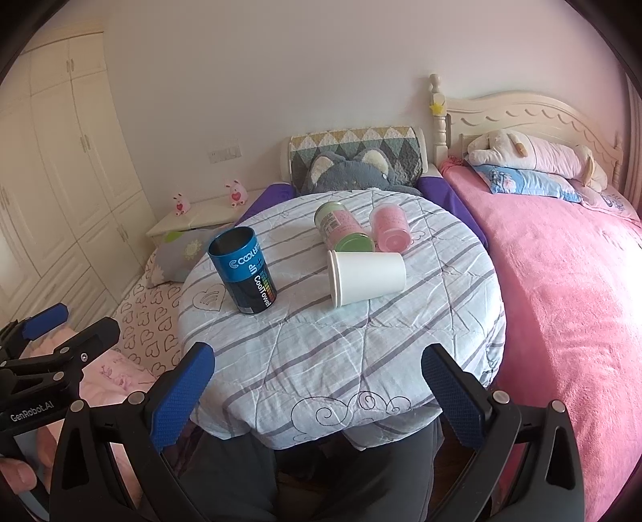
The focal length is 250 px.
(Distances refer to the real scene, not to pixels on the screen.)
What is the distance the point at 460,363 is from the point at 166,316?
1187mm

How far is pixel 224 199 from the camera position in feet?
5.126

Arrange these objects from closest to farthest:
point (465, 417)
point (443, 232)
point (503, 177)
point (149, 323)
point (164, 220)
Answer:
point (465, 417)
point (443, 232)
point (503, 177)
point (149, 323)
point (164, 220)

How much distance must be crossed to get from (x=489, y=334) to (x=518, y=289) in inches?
14.04

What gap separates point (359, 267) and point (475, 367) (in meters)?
0.192

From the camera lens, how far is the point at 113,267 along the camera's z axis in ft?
4.635

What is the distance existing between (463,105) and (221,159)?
1504mm

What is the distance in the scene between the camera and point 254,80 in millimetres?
1121

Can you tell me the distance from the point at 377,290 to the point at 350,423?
0.518 feet

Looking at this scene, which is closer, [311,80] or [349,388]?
[349,388]

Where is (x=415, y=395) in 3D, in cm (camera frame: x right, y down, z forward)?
(9.7, 13.5, 21.3)

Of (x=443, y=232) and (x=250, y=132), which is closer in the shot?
(x=443, y=232)

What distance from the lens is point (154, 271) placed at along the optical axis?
120.6cm

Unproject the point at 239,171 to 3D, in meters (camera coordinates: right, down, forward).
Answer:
(-0.535, -0.597, 1.503)

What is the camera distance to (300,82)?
110.9 cm

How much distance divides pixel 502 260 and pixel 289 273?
59.5cm

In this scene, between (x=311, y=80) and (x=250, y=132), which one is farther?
(x=250, y=132)

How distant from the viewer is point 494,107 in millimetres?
903

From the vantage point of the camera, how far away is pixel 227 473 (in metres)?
0.283

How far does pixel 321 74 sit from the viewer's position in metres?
1.063

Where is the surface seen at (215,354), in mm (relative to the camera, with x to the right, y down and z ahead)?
(-136, 119, 281)

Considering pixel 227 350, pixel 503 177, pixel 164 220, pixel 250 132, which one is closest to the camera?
pixel 227 350

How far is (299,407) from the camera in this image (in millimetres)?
220
